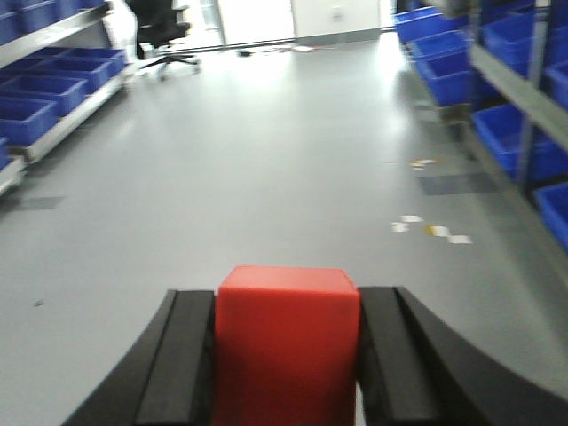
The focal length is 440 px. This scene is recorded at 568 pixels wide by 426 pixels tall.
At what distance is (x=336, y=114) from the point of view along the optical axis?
9.690 ft

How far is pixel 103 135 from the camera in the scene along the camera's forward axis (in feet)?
9.812

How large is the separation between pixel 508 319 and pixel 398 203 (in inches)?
25.11

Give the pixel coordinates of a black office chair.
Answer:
(164,36)

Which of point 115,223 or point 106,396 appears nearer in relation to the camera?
point 106,396

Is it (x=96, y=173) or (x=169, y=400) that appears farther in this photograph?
(x=96, y=173)

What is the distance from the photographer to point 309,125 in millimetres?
2826

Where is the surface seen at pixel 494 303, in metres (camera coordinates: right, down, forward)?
(0.685, 0.343, 1.436)

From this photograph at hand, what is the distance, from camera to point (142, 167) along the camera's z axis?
261.1 cm

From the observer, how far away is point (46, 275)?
5.691ft

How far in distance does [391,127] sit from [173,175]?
131.0 cm

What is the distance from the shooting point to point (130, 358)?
87mm

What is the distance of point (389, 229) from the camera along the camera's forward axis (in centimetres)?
172.6

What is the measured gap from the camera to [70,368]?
1.290m

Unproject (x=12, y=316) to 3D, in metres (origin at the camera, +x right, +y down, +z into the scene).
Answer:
(-0.892, 0.390, 1.459)

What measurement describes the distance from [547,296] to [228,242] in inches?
47.57

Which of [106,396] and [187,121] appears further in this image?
[187,121]

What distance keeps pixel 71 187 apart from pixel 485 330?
2.044m

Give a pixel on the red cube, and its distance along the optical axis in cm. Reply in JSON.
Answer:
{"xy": [289, 346], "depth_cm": 9.9}
